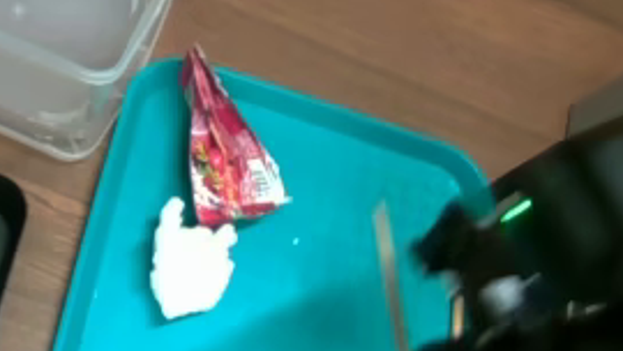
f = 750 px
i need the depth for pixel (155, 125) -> ~55.1 centimetres.
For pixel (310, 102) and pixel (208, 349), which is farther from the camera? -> Pixel (310, 102).
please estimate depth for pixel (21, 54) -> ~42.5 centimetres.
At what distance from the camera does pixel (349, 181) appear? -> ~59.7 centimetres.
